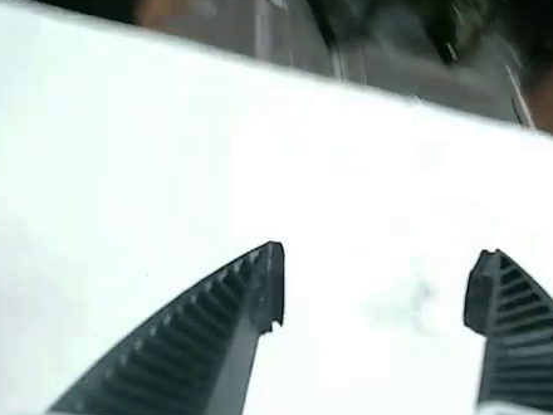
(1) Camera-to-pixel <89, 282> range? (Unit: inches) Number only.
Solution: 11.7
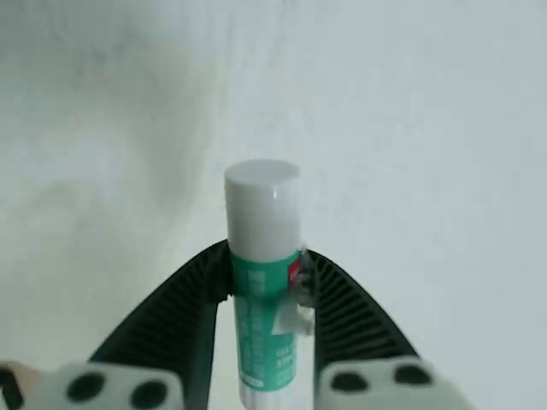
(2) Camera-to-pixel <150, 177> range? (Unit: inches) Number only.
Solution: 8.0
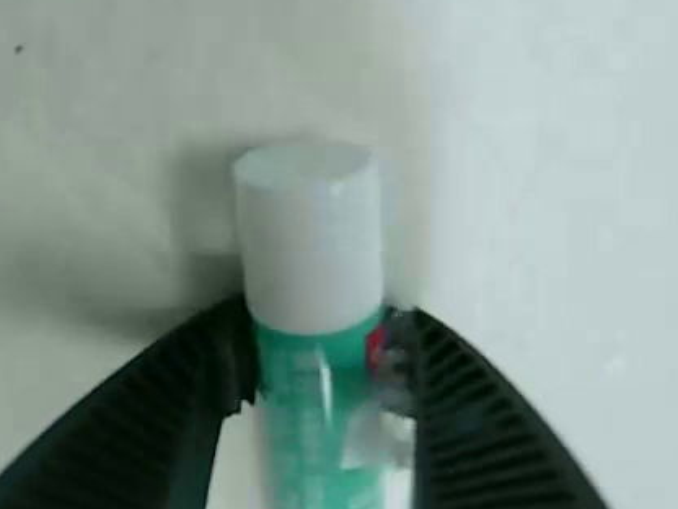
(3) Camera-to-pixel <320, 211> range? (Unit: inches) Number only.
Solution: 4.5
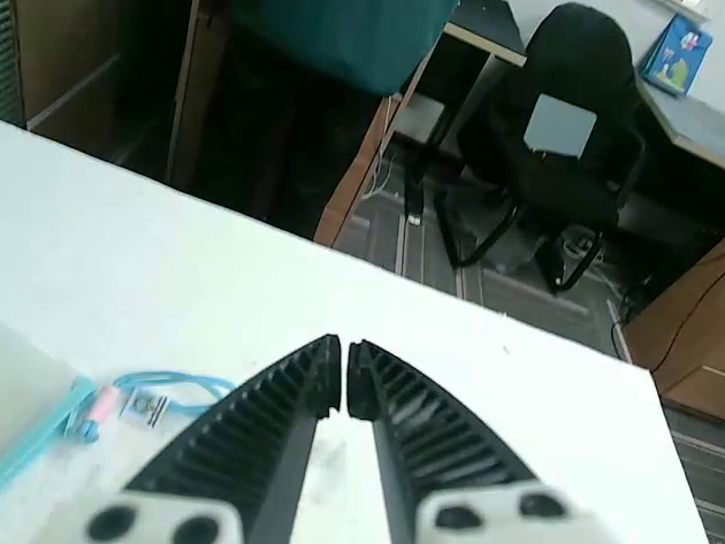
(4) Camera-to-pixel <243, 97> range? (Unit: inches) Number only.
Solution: 47.4
